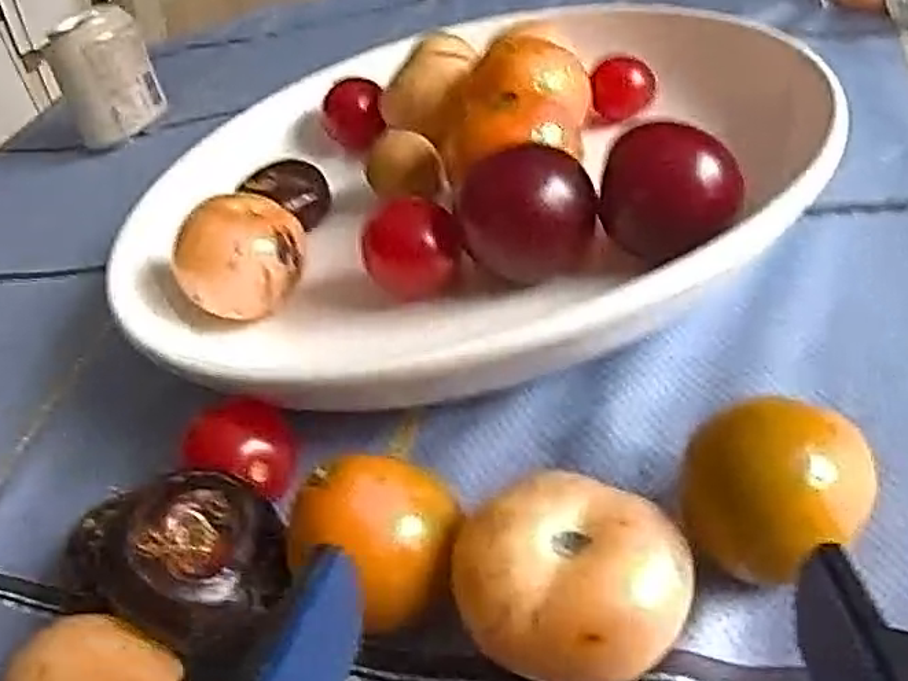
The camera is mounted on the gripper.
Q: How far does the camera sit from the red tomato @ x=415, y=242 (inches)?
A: 9.5 in
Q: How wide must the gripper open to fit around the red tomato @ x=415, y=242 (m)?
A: 0.031 m
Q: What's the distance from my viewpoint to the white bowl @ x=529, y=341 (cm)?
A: 18.3 cm
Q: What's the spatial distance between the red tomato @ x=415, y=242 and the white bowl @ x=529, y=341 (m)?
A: 0.074 m
